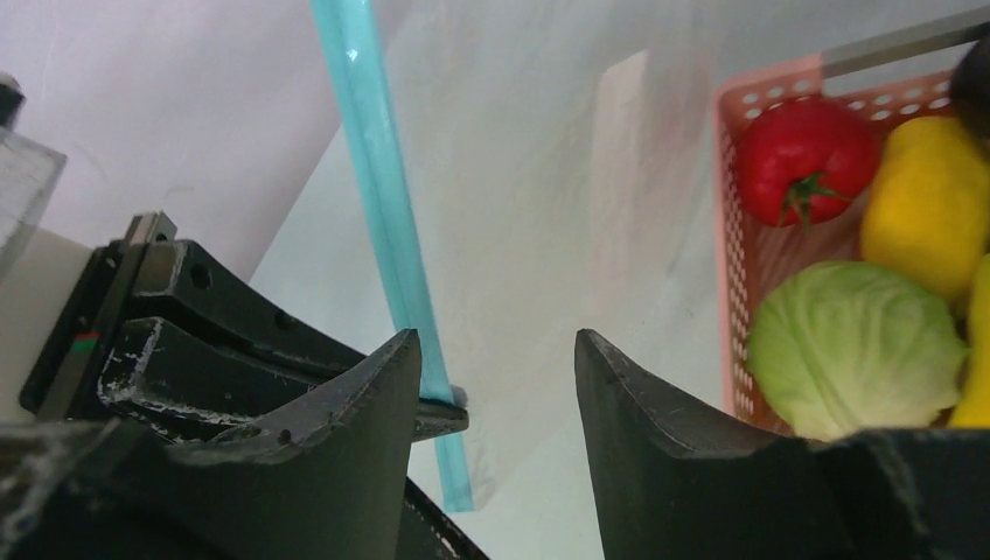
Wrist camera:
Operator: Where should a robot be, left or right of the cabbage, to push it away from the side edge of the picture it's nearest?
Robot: Right.
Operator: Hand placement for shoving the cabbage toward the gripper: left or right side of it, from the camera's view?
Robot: Right.
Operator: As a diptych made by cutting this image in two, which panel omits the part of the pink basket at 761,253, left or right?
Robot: Left.
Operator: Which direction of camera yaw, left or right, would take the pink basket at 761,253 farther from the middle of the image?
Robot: Left.
